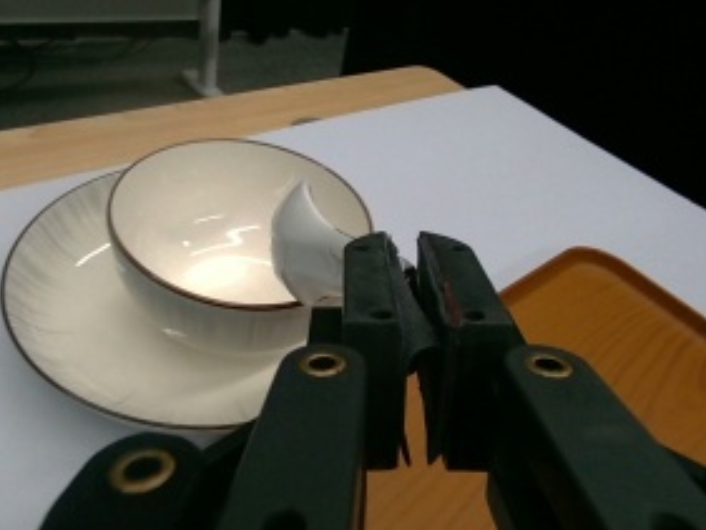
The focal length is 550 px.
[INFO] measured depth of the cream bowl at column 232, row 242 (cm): 27.7
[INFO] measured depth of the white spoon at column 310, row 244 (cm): 17.0
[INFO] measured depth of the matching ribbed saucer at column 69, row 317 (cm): 25.1
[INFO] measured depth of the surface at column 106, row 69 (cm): 179.1
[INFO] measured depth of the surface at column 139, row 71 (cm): 182.2
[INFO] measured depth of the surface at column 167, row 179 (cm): 25.7
